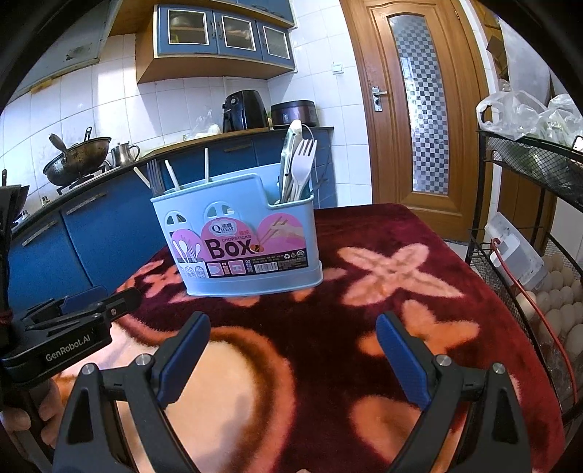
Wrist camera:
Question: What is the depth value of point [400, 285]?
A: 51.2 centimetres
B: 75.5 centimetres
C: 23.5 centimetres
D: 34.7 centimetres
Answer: C

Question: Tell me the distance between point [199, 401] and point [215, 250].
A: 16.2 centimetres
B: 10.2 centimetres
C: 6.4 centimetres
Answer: A

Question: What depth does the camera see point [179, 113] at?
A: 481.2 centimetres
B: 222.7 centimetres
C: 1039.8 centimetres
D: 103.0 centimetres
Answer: D

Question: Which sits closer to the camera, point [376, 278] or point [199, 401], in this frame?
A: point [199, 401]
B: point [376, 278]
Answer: A

